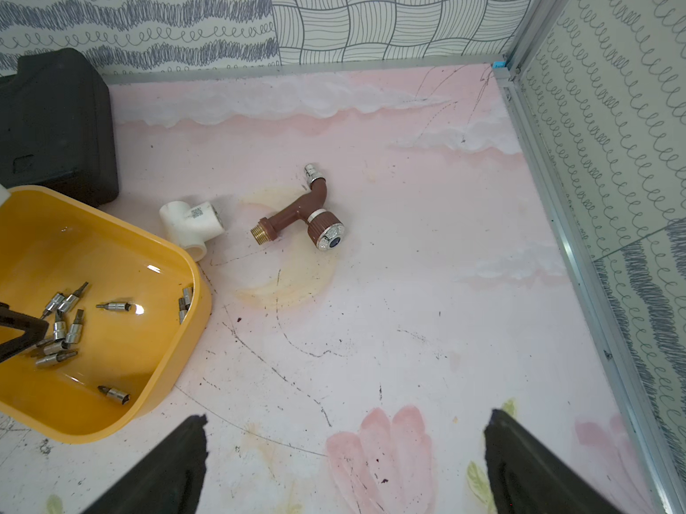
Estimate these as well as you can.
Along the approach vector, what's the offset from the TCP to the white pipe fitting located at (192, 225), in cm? 24.0 cm.
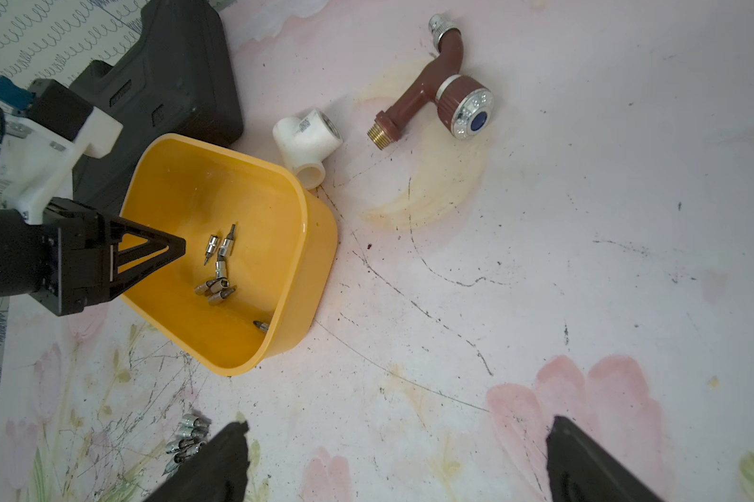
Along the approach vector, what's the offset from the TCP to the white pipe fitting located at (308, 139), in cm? 23.9 cm.
